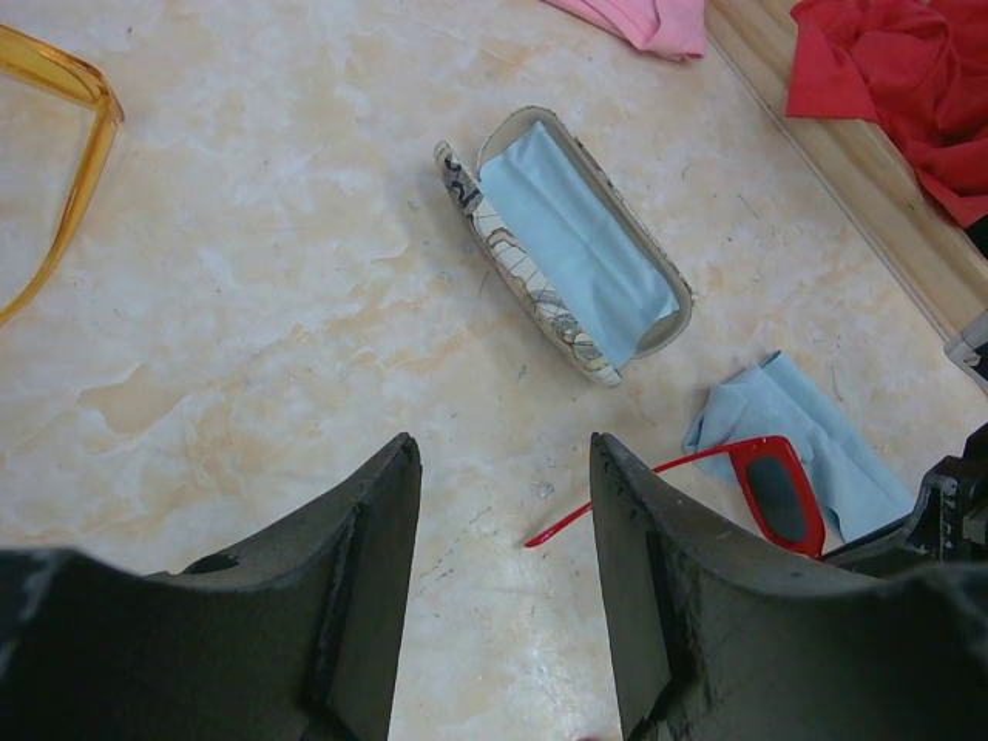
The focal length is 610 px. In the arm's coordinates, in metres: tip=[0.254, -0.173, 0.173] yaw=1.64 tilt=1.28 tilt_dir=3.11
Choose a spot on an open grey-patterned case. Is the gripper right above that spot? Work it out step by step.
Open grey-patterned case: at (531, 284)
Where the gripper would land: (399, 532)
Offset right in the image ~ 0.048 m
Offset up in the image ~ 0.114 m
Image right, in the arm's axes = (cos(yaw), sin(yaw)) = (cos(1.64), sin(1.64)) = (-0.069, 0.998)
Image up, in the arm's axes = (-sin(yaw), cos(yaw)) = (-0.998, -0.069)
Move = offset right * image right + offset up * image up = 0.048 * (-0.069, 0.998) + 0.114 * (-0.998, -0.069) = (-0.117, 0.040) m
New position = tip + move = (0.254, -0.173) + (-0.117, 0.040) = (0.137, -0.133) m
Distance to move = sqrt((-0.117)**2 + 0.040**2) = 0.124 m
Lined up (within 0.02 m)? 0.124 >= 0.02, so no
